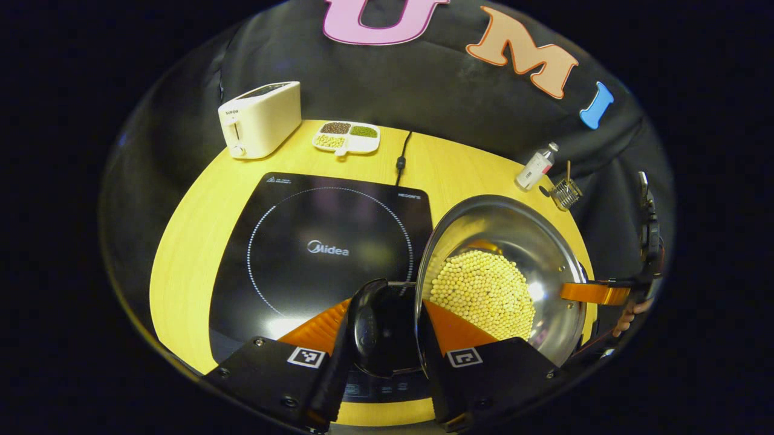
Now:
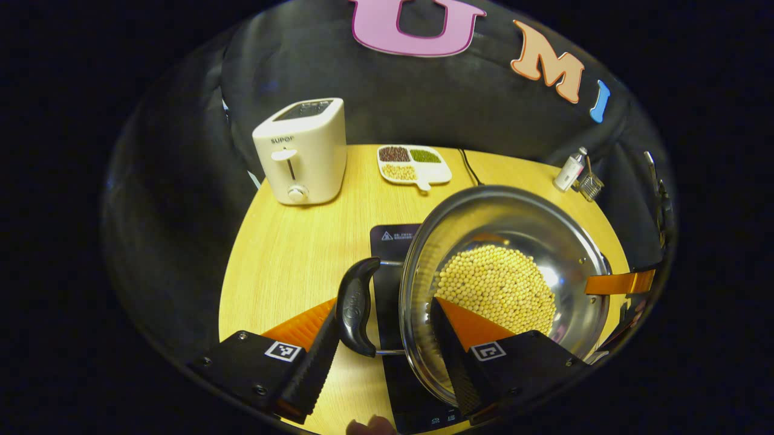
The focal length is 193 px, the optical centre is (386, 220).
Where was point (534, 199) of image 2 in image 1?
moved
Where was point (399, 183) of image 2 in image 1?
[323, 150]
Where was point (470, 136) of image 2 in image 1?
[423, 120]
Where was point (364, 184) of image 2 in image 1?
[296, 148]
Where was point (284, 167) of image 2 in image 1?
[233, 130]
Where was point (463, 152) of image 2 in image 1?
[410, 133]
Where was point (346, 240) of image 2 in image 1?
hidden
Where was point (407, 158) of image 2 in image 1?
[345, 132]
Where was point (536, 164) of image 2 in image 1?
[497, 157]
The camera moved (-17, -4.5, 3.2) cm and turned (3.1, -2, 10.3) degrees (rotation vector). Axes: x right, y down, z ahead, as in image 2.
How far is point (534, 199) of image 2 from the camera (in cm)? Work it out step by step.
Match in image 1: it moved, so can't triangulate
Estimated depth ~ 18.3 cm
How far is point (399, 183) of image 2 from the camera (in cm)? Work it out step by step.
Match in image 1: (323, 150)
Lens distortion: too large to triangulate
Estimated depth ~ 36.2 cm
